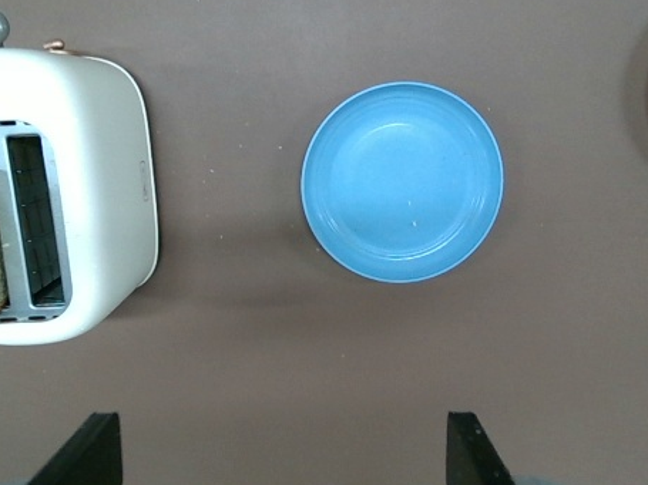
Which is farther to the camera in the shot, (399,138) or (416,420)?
(416,420)

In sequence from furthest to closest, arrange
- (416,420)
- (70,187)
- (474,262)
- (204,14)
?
(416,420) > (474,262) > (204,14) > (70,187)

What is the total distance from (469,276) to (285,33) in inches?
12.30

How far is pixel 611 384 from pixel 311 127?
44.0 cm

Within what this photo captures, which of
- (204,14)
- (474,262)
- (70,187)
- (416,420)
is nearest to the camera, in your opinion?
(70,187)

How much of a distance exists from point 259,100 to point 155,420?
1.213 ft

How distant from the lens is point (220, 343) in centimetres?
60.0

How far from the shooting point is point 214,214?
0.565 meters

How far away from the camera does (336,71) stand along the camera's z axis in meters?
0.533

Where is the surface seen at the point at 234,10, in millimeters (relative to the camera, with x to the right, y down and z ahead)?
(-86, -222, 516)

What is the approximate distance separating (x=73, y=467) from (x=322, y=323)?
1.567 ft

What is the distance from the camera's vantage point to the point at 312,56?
528 mm

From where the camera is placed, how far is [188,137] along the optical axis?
0.545 meters

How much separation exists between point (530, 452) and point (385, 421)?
17.4 cm

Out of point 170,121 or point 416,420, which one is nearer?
point 170,121

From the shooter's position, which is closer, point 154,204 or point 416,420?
point 154,204

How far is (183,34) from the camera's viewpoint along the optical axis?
0.520 meters

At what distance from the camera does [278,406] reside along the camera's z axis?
0.620 meters

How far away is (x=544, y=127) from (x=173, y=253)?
1.317 ft

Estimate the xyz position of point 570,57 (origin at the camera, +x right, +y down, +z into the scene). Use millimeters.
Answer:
(243, -183, 535)

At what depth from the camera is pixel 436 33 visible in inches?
20.71

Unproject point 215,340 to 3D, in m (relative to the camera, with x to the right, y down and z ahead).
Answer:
(-0.117, 0.105, 0.599)

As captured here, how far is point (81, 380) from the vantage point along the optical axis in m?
0.607
